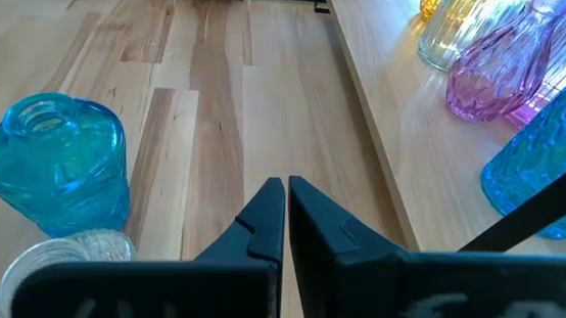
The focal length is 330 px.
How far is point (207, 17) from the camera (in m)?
0.43
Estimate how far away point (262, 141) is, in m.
0.30
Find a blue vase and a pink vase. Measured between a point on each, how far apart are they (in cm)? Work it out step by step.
Blue vase: pixel (53, 163), depth ~ 16.6 cm
Pink vase: pixel (498, 71), depth ~ 24.8 cm
Gap in the image plane ~ 29.1 cm
Depth gap = 24.8 - 16.6 = 8.2 cm
Total distance = sqrt(gap in the image plane**2 + depth gap**2) = sqrt(29.1**2 + 8.2**2) = 30.2 cm
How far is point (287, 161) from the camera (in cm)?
28.8
